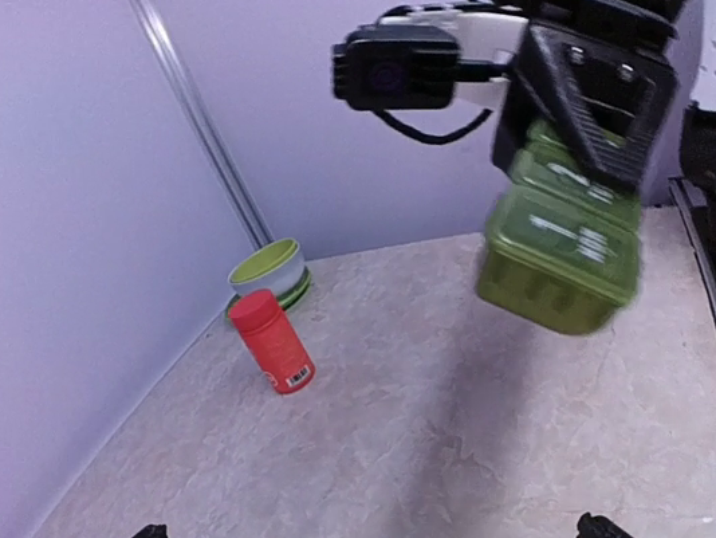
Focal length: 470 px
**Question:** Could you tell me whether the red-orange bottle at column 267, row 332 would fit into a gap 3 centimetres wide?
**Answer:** No

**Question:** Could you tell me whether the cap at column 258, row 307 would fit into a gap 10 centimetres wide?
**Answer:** Yes

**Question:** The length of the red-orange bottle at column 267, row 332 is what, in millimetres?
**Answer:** Based on the photo, the length of the red-orange bottle at column 267, row 332 is estimated at 114 millimetres.

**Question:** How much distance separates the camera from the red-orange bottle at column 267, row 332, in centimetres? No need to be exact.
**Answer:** The red-orange bottle at column 267, row 332 has a depth from the camera of 47 centimetres.

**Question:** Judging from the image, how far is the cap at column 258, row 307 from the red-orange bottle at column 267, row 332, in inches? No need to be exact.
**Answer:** The distance from the cap at column 258, row 307 to the red-orange bottle at column 267, row 332 is 1 inch.

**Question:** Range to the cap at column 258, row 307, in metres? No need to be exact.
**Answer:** The cap at column 258, row 307 is at a depth of 0.46 metres.

